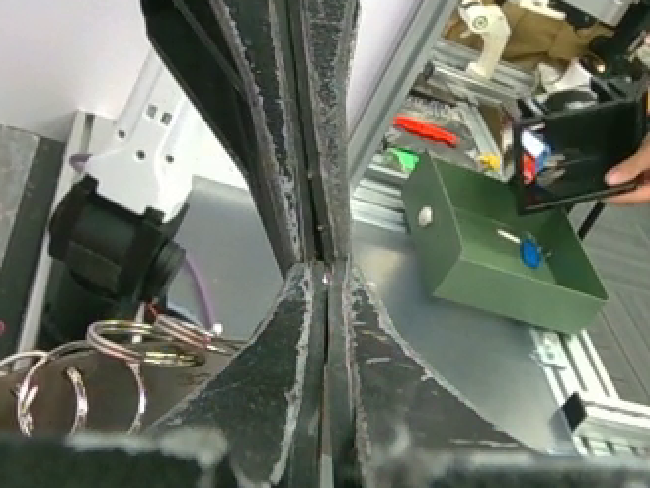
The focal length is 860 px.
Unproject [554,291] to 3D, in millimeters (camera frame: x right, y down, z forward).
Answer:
(238, 48, 888)

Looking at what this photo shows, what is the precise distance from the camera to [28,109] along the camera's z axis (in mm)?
865

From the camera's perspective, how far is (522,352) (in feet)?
2.918

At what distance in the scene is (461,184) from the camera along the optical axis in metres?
1.020

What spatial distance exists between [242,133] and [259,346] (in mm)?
82

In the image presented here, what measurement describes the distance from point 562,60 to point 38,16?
0.950 metres

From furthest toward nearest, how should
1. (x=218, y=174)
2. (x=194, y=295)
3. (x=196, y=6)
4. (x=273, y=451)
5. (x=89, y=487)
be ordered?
1. (x=218, y=174)
2. (x=194, y=295)
3. (x=196, y=6)
4. (x=273, y=451)
5. (x=89, y=487)

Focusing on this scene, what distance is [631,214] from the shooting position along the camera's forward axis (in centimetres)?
332.0

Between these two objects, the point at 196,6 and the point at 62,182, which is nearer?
the point at 196,6

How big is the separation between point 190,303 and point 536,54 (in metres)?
0.932

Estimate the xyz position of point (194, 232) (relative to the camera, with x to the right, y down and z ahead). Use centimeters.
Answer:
(-12.4, -1.3, 82.0)

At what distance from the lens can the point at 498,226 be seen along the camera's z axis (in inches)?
41.10

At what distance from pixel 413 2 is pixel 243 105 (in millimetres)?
705

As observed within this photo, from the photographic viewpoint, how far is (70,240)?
1.860ft

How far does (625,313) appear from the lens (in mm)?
2681

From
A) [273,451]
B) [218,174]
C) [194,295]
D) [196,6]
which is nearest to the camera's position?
[273,451]

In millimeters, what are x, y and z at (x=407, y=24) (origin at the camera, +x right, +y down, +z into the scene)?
(84, -223, 851)

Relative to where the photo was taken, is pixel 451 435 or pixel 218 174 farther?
pixel 218 174

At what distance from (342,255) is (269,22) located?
4.5 cm

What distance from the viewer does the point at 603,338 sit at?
2.494 meters

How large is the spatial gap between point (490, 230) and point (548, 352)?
0.186 m

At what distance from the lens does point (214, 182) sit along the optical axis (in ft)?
2.961
